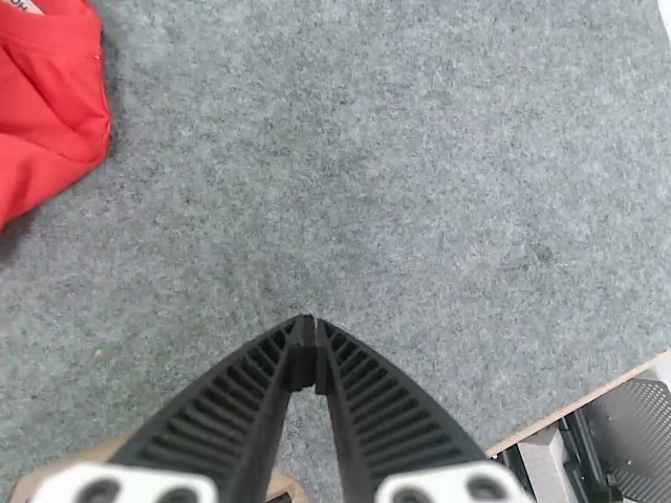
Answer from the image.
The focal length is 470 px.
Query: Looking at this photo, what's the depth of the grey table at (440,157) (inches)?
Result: about 12.1 inches
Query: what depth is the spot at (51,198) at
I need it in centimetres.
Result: about 23.3 centimetres
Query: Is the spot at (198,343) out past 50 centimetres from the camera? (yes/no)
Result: no
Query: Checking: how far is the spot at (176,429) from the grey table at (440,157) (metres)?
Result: about 0.258 metres
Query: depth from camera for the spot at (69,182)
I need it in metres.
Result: about 0.228 metres
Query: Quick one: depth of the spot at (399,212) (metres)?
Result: about 0.295 metres
